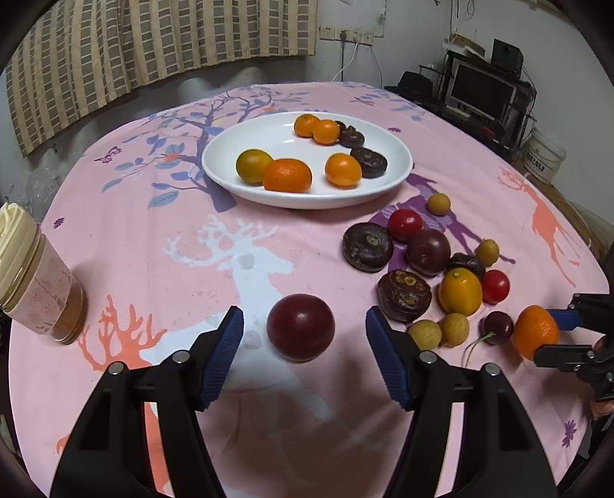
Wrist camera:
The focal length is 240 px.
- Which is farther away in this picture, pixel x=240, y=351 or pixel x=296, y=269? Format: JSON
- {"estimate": "pixel x=296, y=269"}
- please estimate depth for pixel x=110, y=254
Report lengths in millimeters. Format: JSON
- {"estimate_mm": 183}
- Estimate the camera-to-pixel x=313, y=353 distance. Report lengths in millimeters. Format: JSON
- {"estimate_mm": 128}
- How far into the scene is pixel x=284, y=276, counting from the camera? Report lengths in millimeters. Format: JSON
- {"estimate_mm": 181}
